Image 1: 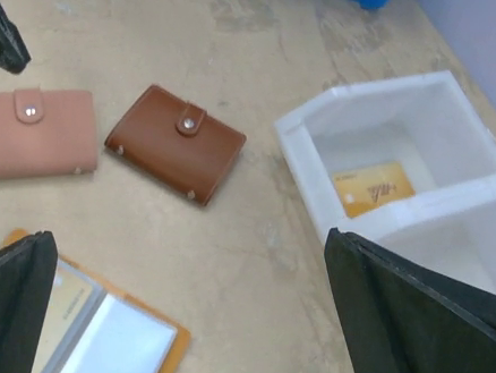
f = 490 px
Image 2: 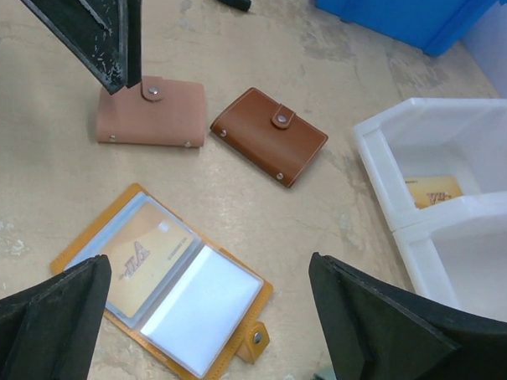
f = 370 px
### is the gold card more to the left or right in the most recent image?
Left.

